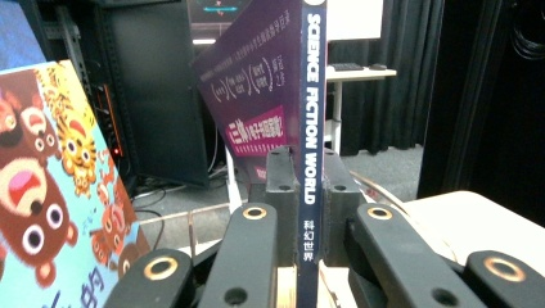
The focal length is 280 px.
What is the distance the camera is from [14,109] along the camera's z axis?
12.4 centimetres

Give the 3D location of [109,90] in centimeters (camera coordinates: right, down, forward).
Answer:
(-94.3, -37.1, 159.9)

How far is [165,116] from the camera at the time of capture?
5.129ft

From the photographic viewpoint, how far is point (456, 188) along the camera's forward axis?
1317 mm

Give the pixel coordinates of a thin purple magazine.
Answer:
(283,84)

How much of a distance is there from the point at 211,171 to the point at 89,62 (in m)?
0.954

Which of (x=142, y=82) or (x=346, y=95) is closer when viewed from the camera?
(x=142, y=82)

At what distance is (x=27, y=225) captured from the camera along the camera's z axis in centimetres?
11.6

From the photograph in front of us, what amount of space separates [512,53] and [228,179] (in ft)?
5.227

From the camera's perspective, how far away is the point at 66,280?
13.2cm

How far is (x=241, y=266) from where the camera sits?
0.176ft

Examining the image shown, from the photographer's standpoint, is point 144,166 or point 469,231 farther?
point 144,166

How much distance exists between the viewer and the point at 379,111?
87.16 inches

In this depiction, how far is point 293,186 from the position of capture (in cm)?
8.3

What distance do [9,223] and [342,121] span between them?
2.170 meters

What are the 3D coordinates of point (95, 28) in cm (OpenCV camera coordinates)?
(-95.5, -67.8, 148.8)

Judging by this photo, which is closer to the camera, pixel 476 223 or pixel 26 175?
pixel 26 175

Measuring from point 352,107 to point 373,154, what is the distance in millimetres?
468
